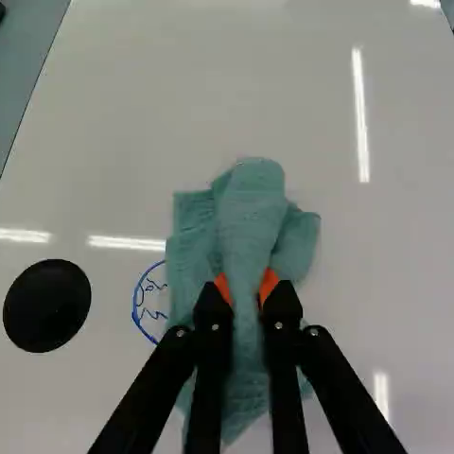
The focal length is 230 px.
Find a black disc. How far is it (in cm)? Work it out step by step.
Position in the image: (46, 305)
Edge pixels: (11, 340), (81, 270)
Apparent span = sqrt((81 - 11)^2 + (340 - 270)^2) = 99 px
True span ≈ 9.0 cm
Distance = focal length * true span / apparent span = 230 * 9.0 / 99 = 20.9 cm
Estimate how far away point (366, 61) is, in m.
0.31
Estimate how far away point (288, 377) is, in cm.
10.0
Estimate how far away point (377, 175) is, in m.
0.26
